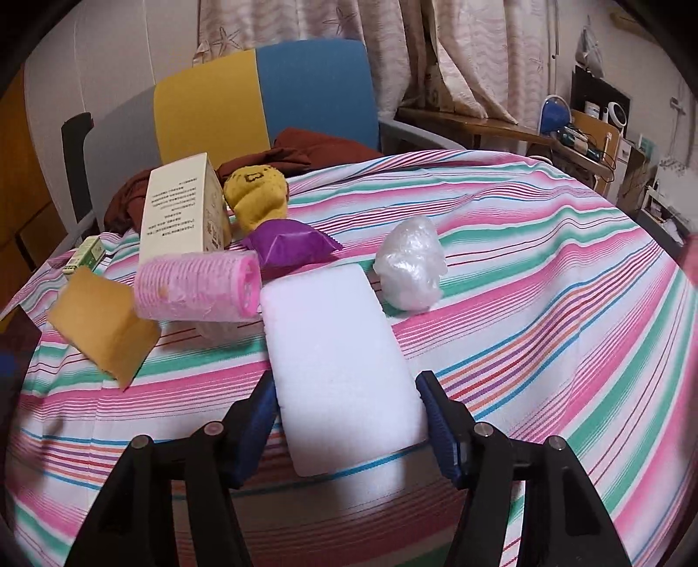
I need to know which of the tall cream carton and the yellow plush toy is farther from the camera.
Of the two, the tall cream carton and the yellow plush toy, the farther is the yellow plush toy.

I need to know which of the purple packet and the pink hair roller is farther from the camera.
Of the two, the purple packet and the pink hair roller, the farther is the purple packet.

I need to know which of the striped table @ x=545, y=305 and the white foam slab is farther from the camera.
Of the two, the striped table and the white foam slab, the farther is the striped table.

